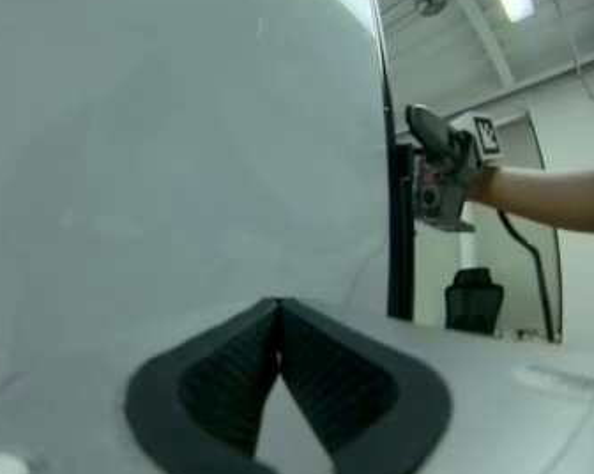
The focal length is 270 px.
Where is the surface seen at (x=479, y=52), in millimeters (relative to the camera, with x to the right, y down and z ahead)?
(1542, -1377, 1621)

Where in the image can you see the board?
(43, 73)

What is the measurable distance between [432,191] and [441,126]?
87 millimetres

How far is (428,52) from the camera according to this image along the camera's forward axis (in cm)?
172.5

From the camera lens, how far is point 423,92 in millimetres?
2249

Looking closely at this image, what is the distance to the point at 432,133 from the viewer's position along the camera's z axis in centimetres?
29.9

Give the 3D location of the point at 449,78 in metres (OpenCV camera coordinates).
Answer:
(1.443, -1.349, 2.001)

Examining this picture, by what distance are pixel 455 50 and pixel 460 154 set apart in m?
2.173

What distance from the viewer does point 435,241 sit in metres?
2.539

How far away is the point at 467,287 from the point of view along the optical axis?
6.628 feet

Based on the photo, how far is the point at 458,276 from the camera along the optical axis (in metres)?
2.086

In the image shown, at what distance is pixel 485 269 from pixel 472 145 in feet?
6.874

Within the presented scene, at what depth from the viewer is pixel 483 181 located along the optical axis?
0.338 metres

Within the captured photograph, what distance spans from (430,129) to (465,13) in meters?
1.755

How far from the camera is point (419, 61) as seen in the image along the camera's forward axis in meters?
1.844
